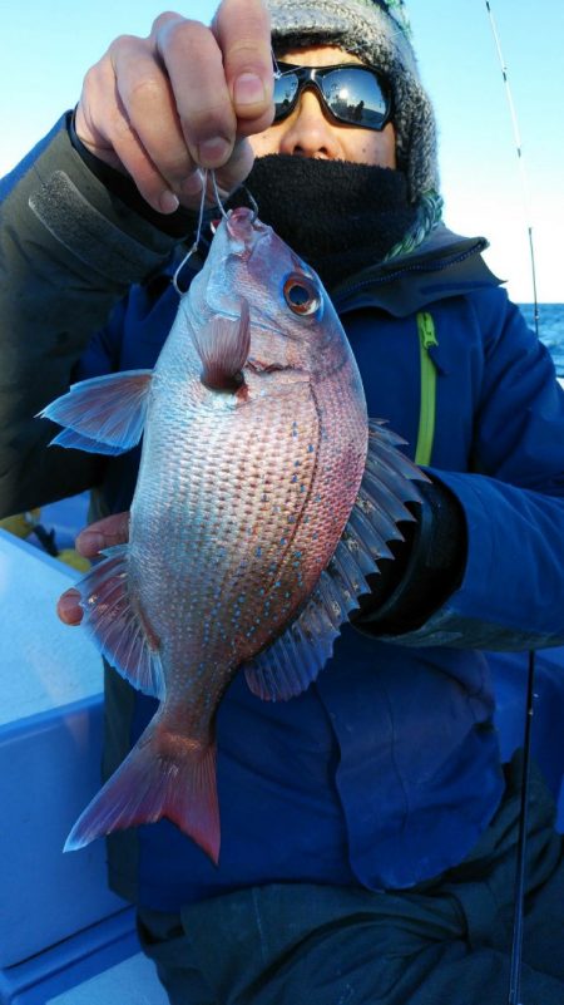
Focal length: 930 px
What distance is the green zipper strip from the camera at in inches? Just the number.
28.9
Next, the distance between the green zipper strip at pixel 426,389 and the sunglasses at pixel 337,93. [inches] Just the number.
10.0
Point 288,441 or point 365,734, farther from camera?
point 365,734
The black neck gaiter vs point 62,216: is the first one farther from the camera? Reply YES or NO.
YES
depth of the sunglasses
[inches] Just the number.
29.8
